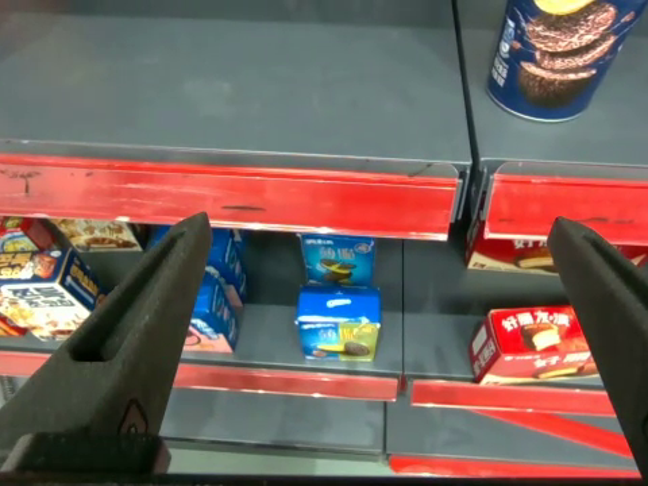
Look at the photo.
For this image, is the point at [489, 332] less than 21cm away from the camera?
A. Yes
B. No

B. No

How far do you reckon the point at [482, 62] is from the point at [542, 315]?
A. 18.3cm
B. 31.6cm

B. 31.6cm

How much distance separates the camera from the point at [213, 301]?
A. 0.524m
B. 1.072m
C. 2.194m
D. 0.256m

A. 0.524m

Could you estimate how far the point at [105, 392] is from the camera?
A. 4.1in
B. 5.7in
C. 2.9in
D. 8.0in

C. 2.9in

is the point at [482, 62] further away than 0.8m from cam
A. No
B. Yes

A. No

